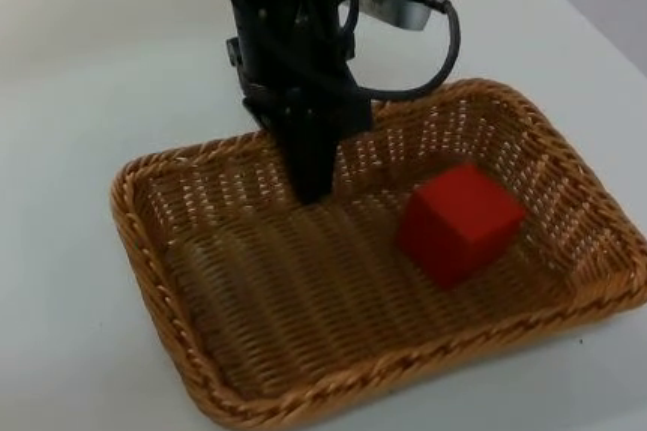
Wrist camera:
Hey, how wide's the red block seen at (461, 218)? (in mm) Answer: 70
